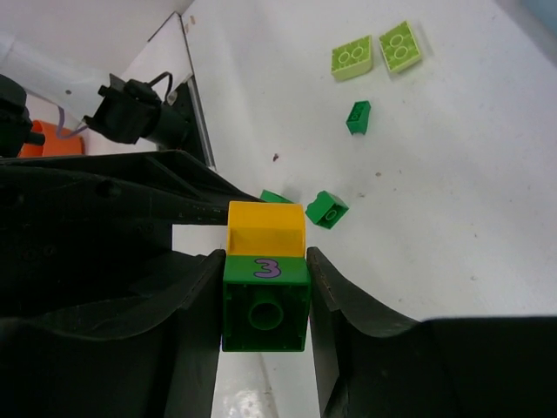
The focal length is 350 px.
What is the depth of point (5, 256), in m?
0.137
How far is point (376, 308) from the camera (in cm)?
8.2
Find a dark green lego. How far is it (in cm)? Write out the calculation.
Position in the image: (327, 208)
Opposite edges: (314, 222), (337, 197)
Size in the image = sqrt((337 - 314)^2 + (222 - 197)^2) = 34 px
Actual size ≈ 3.4 cm
Distance = focal length * actual size / size in the image = 350 * 3.4 / 34 = 35.0 cm
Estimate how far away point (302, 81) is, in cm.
43.9
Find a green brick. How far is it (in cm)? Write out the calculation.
Position in the image: (267, 289)
Opposite edges: (265, 350), (267, 256)
Size in the image = sqrt((267 - 265)^2 + (350 - 256)^2) = 94 px
Actual size ≈ 3.5 cm
Distance = focal length * actual size / size in the image = 350 * 3.5 / 94 = 13.0 cm
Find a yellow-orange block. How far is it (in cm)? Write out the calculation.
Position in the image: (265, 230)
Opposite edges: (228, 228), (305, 229)
Size in the image = sqrt((305 - 228)^2 + (229 - 228)^2) = 77 px
Actual size ≈ 3.1 cm
Distance = focal length * actual size / size in the image = 350 * 3.1 / 77 = 14.1 cm
